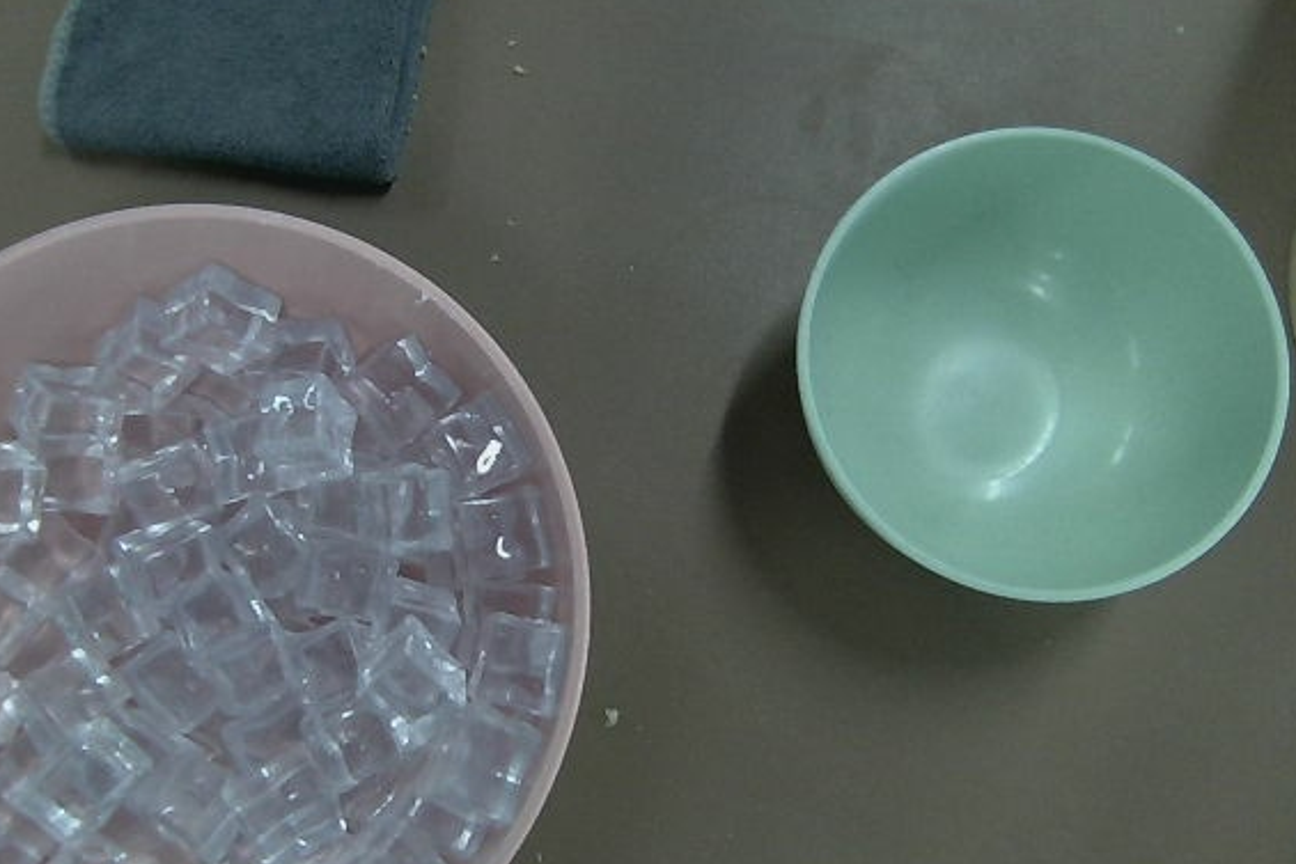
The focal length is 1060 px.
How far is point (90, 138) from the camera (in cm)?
36.2
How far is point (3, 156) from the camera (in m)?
0.37
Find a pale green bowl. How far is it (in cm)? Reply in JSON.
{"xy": [1044, 338], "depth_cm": 34.3}
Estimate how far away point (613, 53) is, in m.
0.37
